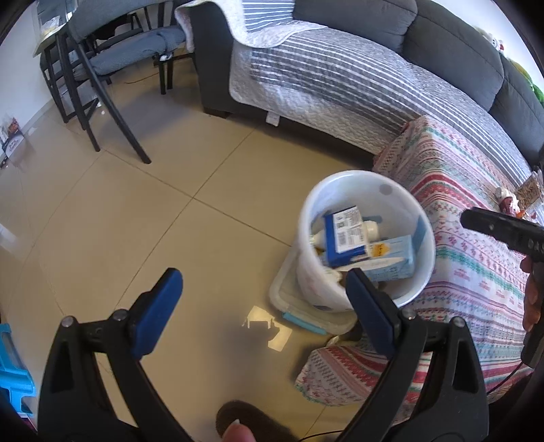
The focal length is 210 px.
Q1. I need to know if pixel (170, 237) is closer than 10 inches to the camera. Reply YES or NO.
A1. NO

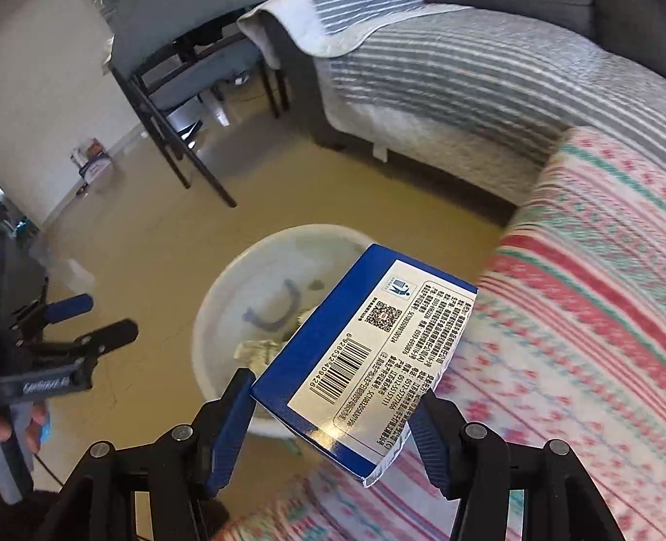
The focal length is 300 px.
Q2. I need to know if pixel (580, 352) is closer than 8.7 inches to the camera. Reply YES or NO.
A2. YES

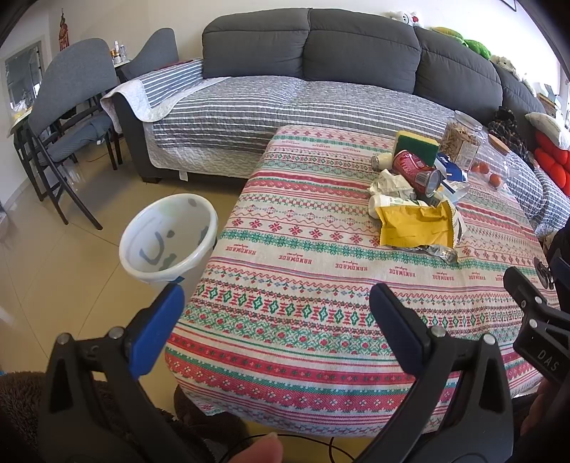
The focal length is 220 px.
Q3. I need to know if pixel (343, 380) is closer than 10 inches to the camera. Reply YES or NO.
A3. YES

